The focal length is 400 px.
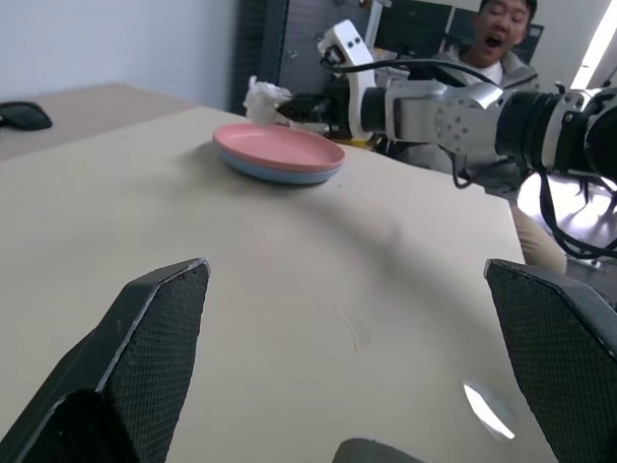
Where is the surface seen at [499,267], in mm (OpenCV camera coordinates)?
(47, 9, 98)

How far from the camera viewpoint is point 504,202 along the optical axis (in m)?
0.64

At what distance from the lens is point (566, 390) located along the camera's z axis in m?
0.07

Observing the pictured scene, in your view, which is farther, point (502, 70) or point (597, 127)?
point (502, 70)

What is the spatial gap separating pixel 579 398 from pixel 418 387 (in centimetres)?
22.0

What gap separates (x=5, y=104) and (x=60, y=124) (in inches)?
2.55

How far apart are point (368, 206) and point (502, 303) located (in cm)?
42.3

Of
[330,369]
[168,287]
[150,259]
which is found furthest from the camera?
[150,259]

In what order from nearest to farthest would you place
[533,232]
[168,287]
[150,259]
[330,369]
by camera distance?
1. [168,287]
2. [330,369]
3. [150,259]
4. [533,232]

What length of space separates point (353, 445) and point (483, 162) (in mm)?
295

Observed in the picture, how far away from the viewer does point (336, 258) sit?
39.4 cm

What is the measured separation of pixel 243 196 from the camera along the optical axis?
0.47 m

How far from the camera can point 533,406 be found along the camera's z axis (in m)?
0.08

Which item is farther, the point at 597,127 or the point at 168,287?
the point at 597,127

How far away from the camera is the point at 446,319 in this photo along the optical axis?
340 mm

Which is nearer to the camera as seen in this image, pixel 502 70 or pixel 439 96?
pixel 439 96

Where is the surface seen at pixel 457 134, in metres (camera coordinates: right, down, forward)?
(0.141, -0.092, 0.379)

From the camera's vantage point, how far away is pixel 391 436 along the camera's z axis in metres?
0.23

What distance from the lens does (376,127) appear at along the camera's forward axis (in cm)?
43.1

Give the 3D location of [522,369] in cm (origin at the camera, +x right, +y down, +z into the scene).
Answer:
(4.5, 2.9, 8.3)

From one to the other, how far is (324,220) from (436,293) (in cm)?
14.9

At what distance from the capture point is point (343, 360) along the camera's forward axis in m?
0.28

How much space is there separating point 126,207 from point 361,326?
10.23 inches
